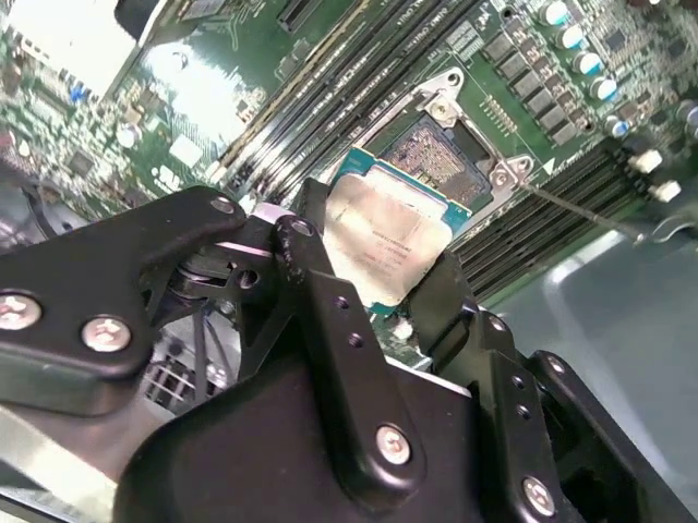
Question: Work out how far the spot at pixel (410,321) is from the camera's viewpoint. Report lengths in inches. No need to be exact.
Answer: 10 inches

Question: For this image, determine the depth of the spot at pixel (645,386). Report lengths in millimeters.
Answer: 172 millimeters

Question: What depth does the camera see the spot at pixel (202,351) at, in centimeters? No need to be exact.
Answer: 24 centimeters

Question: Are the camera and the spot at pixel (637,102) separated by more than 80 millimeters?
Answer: yes

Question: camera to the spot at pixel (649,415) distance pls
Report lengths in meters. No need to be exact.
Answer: 0.16 meters

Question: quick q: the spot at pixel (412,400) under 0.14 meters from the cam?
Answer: yes

